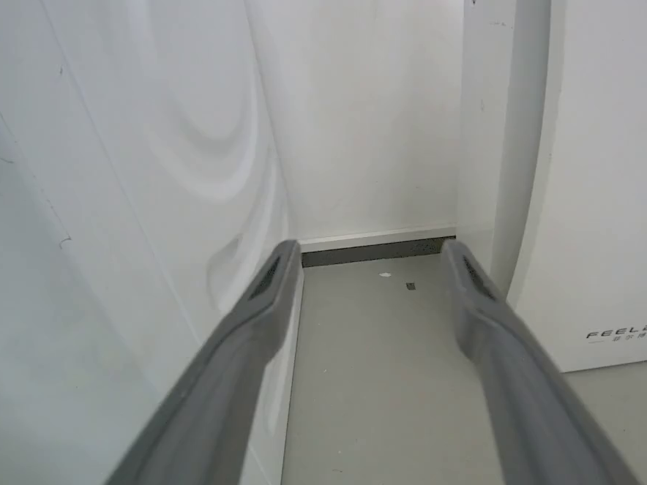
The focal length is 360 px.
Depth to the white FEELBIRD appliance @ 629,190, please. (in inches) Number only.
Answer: 12.2
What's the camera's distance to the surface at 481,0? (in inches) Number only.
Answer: 13.3
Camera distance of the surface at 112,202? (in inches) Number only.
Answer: 8.0
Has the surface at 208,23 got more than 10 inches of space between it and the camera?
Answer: yes
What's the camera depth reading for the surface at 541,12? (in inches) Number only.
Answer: 10.4
